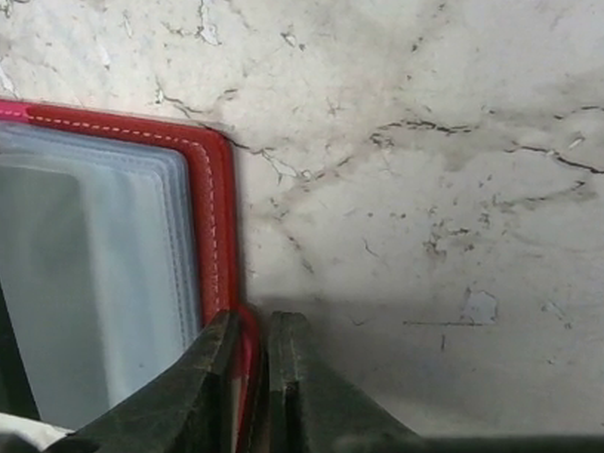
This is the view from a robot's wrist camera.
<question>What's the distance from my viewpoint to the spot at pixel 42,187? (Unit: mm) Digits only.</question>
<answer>153</answer>
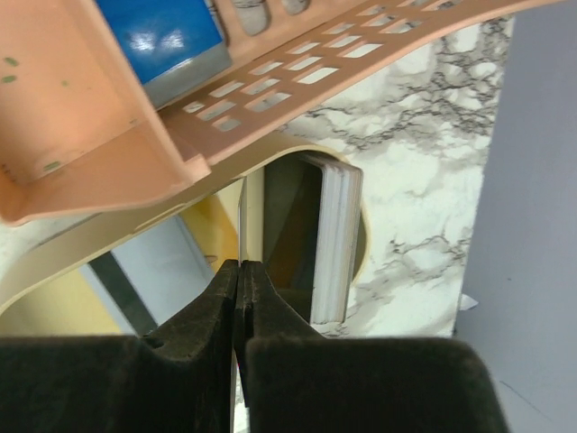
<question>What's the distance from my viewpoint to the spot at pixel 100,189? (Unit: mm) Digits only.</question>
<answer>134</answer>
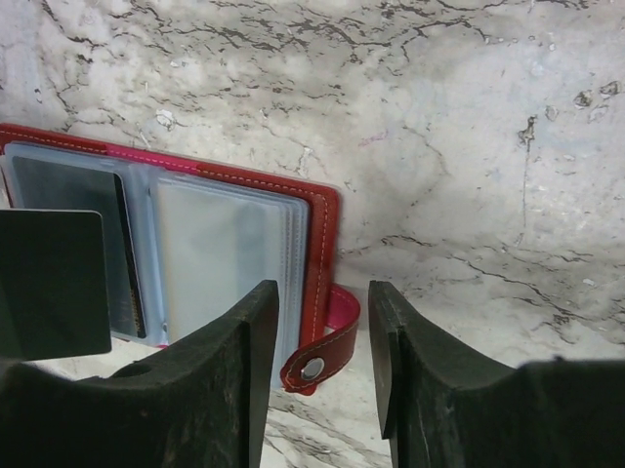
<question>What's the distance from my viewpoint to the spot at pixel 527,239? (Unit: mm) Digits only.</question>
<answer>142</answer>
